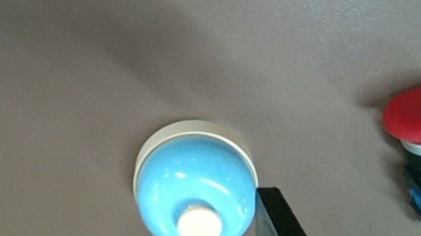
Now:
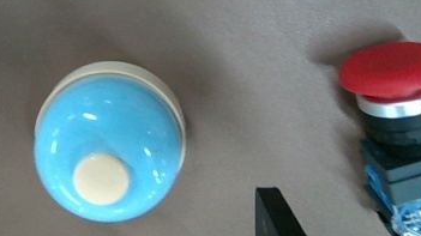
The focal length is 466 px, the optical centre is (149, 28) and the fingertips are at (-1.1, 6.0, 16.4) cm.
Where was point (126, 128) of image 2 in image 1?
[212, 181]
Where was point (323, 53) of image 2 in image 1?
[367, 98]
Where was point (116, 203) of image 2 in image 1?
out of view
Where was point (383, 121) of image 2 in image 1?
out of view
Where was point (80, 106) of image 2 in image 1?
[172, 165]
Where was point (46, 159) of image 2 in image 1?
[150, 210]
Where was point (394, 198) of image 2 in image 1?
out of view
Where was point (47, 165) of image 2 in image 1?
[151, 215]
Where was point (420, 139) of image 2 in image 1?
out of view
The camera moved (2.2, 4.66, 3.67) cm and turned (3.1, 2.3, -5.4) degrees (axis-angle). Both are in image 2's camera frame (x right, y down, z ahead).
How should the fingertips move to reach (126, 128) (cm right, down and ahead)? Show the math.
Same point in image 1: (212, 181)
Lens distortion: small
With the camera's turn undone = (212, 181) rotated by (-3.1, -2.3, 5.4) degrees = (178, 213)
Disparity in y = 213 - 128 = 85 px
Pixels from centre = 213 - 28 = 185 px
Depth = (focal length * move down - pixels from centre * move ahead) / disparity = (466 * 4.66 - 185 * 3.67) / 85 = (2171.56 - 678.95) / 85 = 1492.61 / 85 = 17.6 cm
Right of the camera = (x - centre x) * depth / focal length = (126 - 149) * 17.6 / 466 = -0.9 cm
Down from the camera = (y - centre y) * depth / focal length = (128 - 28) * 17.6 / 466 = 3.8 cm
Offset = (right, down, depth) - fingertips = (-0.9, 3.8, 17.6) - (-1.1, 6.0, 16.4) = (0.2, -2.2, 1.2) cm
Would the fingertips close on that exact spot? no
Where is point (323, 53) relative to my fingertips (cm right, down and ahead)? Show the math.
Same point in image 1: (367, 98)
Lens distortion: small
With the camera's turn undone = (367, 98) rotated by (-3.1, -2.3, 5.4) degrees = (338, 142)
Disparity in y = 142 - 53 = 89 px
Pixels from centre = 142 - 28 = 114 px
Depth = (focal length * move down - pixels from centre * move ahead) / disparity = (466 * 4.66 - 114 * 3.67) / 89 = (2171.56 - 418.38) / 89 = 1753.18 / 89 = 19.7 cm
Right of the camera = (x - centre x) * depth / focal length = (323 - 149) * 19.7 / 466 = 7.4 cm
Down from the camera = (y - centre y) * depth / focal length = (53 - 28) * 19.7 / 466 = 1.1 cm
Offset = (right, down, depth) - fingertips = (7.4, 1.1, 19.7) - (-1.1, 6.0, 16.4) = (8.5, -4.9, 3.3) cm
Would the fingertips close on that exact spot? no
